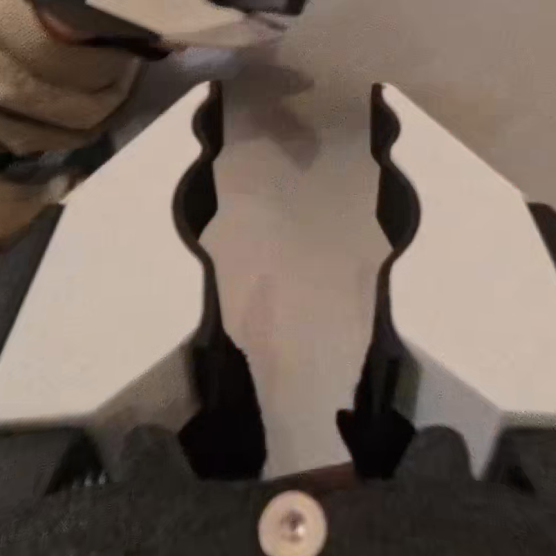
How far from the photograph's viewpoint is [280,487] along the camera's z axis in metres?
0.241

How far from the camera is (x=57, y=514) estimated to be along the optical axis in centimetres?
5.8

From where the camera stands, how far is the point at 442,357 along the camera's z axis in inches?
2.83

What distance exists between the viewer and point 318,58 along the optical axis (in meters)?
0.317

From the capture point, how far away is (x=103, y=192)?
0.096m

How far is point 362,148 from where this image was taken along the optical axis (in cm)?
27.8

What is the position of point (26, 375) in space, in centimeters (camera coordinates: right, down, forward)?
(-3.0, 1.0, 7.3)

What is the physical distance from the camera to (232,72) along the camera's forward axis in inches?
13.75

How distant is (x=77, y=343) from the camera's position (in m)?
0.075

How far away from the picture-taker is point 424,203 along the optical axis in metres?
0.091
